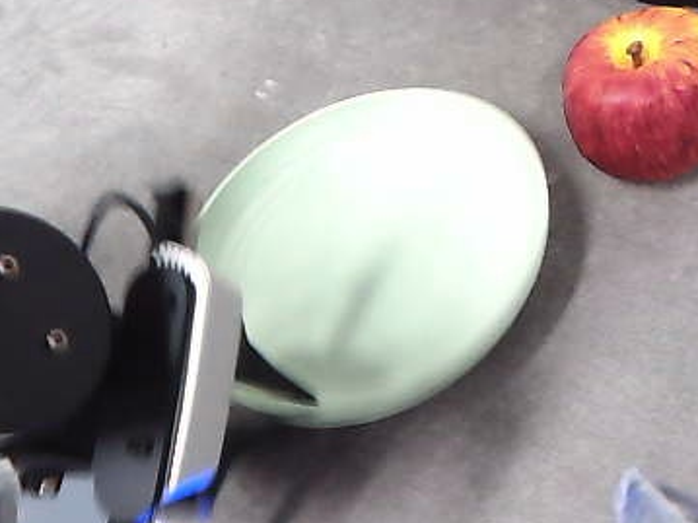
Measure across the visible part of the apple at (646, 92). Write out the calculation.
True size: about 7.7 cm
Edge pixels: (646, 6), (646, 183)
Size in pixels = 183 - 6 = 177 px
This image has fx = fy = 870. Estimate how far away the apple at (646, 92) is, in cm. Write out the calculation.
Depth = focal length * true size / size in pixels = 870 * 7.7 / 177 = 37.8 cm
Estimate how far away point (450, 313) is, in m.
0.42
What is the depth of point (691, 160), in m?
0.39
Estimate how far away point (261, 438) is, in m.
0.43
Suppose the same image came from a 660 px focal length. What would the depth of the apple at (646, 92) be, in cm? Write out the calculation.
Depth = focal length * true size / size in pixels = 660 * 7.7 / 177 = 28.7 cm
